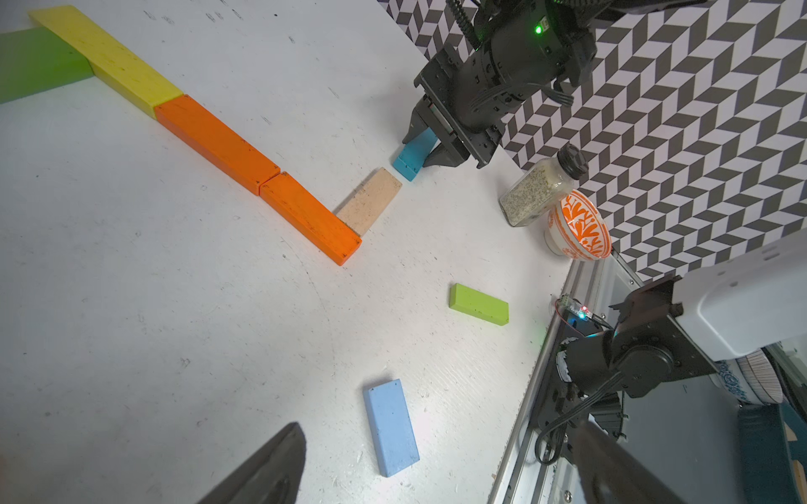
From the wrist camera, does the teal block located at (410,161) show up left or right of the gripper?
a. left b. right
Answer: a
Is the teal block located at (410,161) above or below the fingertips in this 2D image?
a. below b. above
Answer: b
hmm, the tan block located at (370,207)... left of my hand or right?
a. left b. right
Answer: a
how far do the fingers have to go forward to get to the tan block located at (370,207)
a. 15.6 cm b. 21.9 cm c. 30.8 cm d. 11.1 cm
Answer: b
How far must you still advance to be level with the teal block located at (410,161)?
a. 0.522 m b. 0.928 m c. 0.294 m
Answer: c
